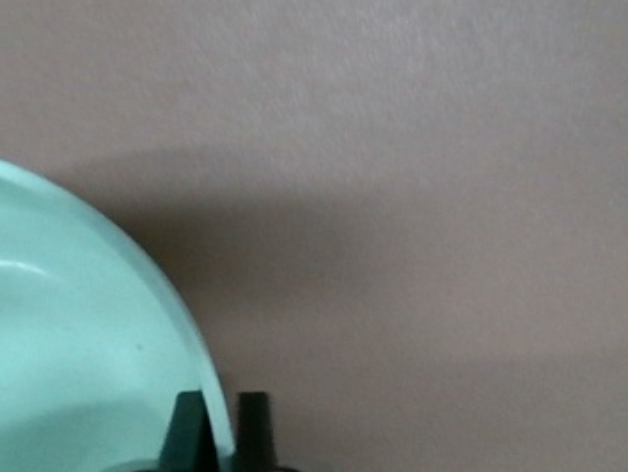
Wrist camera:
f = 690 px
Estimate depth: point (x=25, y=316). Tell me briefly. Looks like 172 millimetres.
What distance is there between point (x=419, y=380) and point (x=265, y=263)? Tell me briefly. 50 millimetres or so.
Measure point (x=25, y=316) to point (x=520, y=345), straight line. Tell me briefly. About 127 millimetres, straight-line.
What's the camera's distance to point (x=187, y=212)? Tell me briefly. About 173 millimetres.
